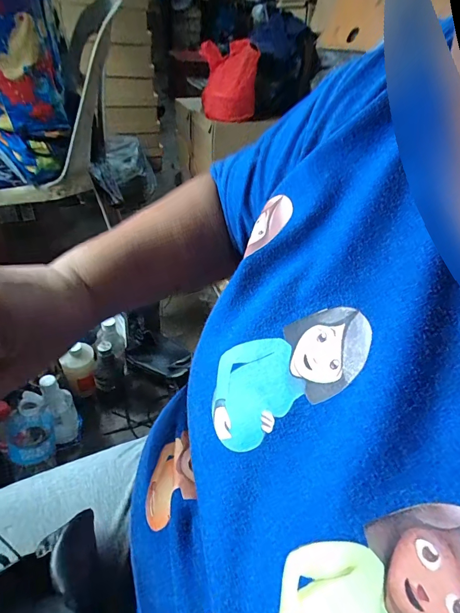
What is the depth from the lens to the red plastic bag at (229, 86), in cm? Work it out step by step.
Edges: (232, 41), (231, 122)
Actual span across the view ≈ 22.1 cm
Span in the image = √((232 − 231)² + (122 − 41)²) = 81 px
Focal length ≈ 370 px
Distance = focal length × actual span ÷ span in the image = 370 × 22.1 ÷ 81 = 101.0 cm
